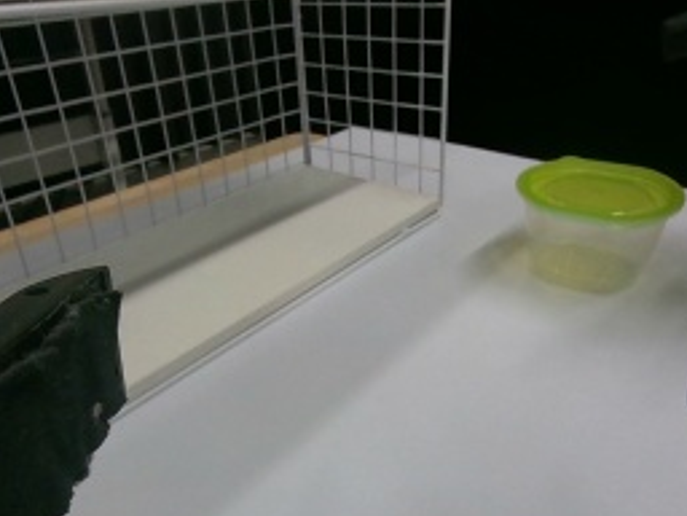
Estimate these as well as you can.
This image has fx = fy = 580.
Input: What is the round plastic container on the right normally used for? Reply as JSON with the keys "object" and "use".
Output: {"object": "round plastic container", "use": "storing food or small items"}
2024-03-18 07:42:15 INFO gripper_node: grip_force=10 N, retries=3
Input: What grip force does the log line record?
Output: The log line records a grip force of 10 N.
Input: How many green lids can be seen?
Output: Just one
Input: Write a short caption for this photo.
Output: A small see-through tub with a green lid sits on a white surface near a white wire rack.
Input: How far away does the tub seen at <599, 227> sit from the point where this was shot in m? No need to be exact. Return JSON.
Output: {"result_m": 0.34}
Input: Please give distance of the spot at pixel <607, 76> from the tub seen at <599, 227>. Report lengths in m. No need to be exact. Return JSON.
Output: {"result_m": 0.41}
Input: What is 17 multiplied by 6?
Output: It's 102
